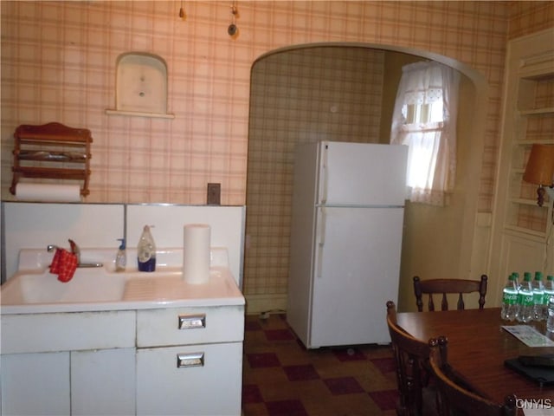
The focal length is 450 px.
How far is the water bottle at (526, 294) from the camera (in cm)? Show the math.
Edge pixels: (527, 271), (524, 323)
True size ≈ 22.8 cm
Size in the image = √((527 − 524)² + (323 − 271)²) = 52 px
Depth = focal length × true size / size in the image = 450 × 22.8 / 52 = 197.3 cm
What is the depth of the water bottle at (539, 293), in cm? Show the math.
Edge pixels: (537, 271), (539, 321)
True size ≈ 22.2 cm
Size in the image = √((539 − 537)² + (321 − 271)²) = 50 px
Depth = focal length × true size / size in the image = 450 × 22.2 / 50 = 199.8 cm
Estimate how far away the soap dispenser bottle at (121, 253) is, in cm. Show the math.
Edge pixels: (120, 238), (120, 271)
True size ≈ 17.2 cm
Size in the image = 271 − 238 = 33 px
Depth = focal length × true size / size in the image = 450 × 17.2 / 33 = 234.5 cm
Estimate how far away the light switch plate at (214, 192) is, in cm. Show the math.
Edge pixels: (213, 182), (213, 205)
True size ≈ 12.6 cm
Size in the image = 205 − 182 = 23 px
Depth = focal length × true size / size in the image = 450 × 12.6 / 23 = 246.5 cm
